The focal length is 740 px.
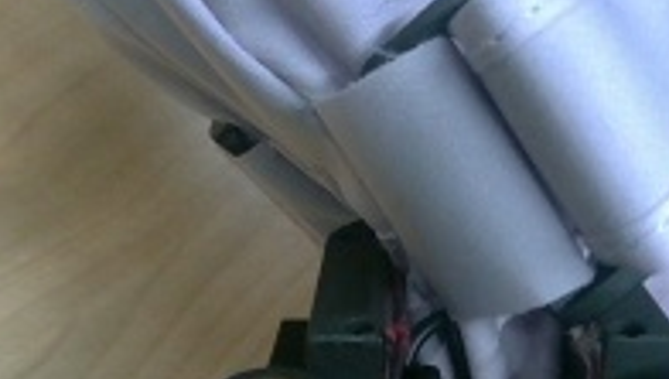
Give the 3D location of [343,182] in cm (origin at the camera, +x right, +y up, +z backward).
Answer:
(0.1, 0.1, -8.9)

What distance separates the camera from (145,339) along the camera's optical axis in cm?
18.7

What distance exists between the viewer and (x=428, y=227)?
0.264 feet

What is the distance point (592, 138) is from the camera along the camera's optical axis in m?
0.074

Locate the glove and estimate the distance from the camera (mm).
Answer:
(626, 104), 75 mm

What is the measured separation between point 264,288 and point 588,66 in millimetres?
140

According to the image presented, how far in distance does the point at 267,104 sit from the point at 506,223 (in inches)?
1.17

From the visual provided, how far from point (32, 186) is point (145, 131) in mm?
33

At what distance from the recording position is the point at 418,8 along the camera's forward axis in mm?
83

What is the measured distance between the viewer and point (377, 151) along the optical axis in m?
0.079

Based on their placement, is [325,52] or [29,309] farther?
[29,309]

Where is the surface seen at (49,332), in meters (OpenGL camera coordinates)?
(-0.069, -0.035, -0.182)

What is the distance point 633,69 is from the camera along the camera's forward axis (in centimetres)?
7.6

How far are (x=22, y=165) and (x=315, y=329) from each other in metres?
0.146

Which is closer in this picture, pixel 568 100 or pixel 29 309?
pixel 568 100

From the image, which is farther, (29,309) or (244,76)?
(29,309)

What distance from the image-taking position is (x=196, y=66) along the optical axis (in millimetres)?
90

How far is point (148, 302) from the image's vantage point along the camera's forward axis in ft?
0.628
